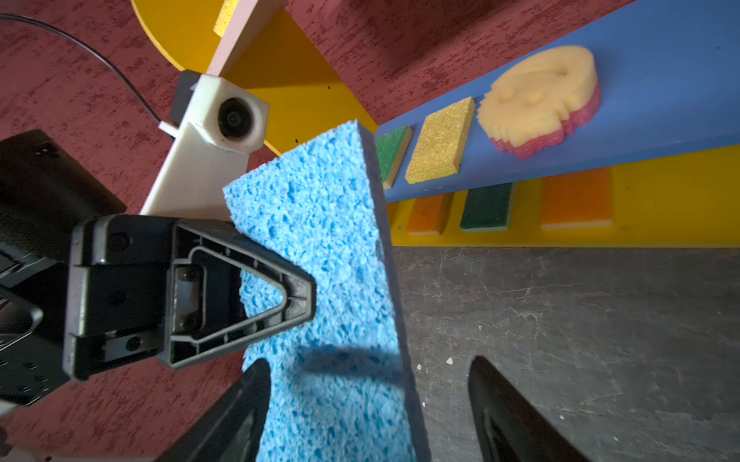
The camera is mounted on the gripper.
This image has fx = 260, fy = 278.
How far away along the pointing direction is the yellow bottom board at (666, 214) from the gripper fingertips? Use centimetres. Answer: 18.1cm
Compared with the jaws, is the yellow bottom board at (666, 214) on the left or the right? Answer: Right
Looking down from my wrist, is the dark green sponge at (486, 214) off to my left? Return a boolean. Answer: False
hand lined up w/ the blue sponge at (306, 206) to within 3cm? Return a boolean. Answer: False
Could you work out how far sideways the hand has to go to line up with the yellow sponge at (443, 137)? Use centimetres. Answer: Right: 11.1cm
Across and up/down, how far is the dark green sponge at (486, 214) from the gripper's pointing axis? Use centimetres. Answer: Right: 19.0cm, then down: 7.7cm
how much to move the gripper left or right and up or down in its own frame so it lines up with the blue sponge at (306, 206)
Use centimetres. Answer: Left: 2.2cm, then up: 4.7cm
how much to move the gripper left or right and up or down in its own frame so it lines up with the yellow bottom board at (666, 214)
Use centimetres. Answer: Right: 31.8cm, then down: 2.5cm
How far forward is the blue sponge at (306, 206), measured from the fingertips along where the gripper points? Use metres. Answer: 0.034m
